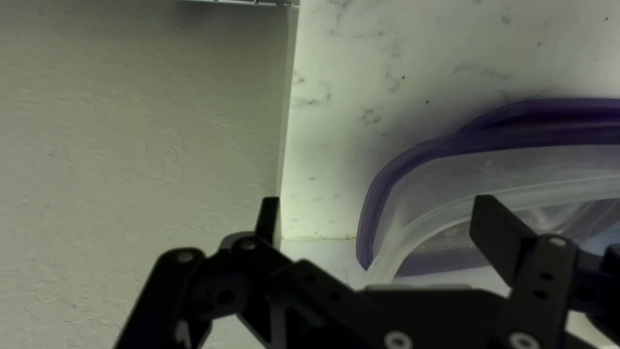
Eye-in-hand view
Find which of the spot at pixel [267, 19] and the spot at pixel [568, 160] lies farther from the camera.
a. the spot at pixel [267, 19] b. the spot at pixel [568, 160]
a. the spot at pixel [267, 19]
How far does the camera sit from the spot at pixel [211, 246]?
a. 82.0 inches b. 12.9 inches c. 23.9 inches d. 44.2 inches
b. 12.9 inches
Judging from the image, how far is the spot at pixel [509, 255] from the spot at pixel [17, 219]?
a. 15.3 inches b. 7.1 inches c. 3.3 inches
a. 15.3 inches
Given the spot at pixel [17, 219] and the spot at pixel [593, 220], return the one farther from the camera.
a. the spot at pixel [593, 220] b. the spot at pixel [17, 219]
b. the spot at pixel [17, 219]
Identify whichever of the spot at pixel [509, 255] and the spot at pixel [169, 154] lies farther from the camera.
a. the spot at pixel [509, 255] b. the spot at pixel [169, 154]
b. the spot at pixel [169, 154]
